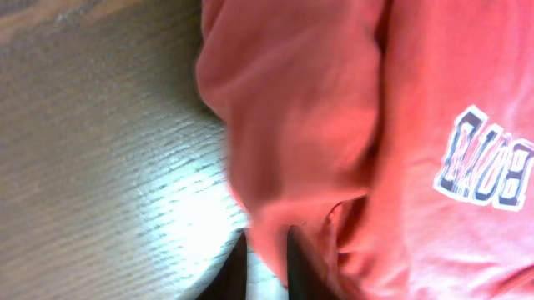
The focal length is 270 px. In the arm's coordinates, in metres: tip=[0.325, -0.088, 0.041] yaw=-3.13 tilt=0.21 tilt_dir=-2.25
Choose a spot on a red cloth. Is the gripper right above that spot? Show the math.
Red cloth: pixel (317, 99)
Where the gripper would land: (256, 211)
Gap right in the picture ≈ 0.027 m
Gap up in the picture ≈ 0.048 m
Picture right, in the arm's axes = (cos(yaw), sin(yaw)) = (cos(-3.13), sin(-3.13)) = (-1.000, -0.012)
Picture up, in the arm's axes = (-sin(yaw), cos(yaw)) = (0.012, -1.000)
Move = gap right * picture right + gap up * picture up = 0.027 * (-1.000, -0.012) + 0.048 * (0.012, -1.000) = (-0.026, -0.048) m
Goal = tip + move = (0.325, -0.088) + (-0.026, -0.048) = (0.299, -0.136) m
Length of the move = sqrt((-0.026)^2 + (-0.048)^2) = 0.055 m
Lined up (within 0.02 m)? 0.055 >= 0.02, so no
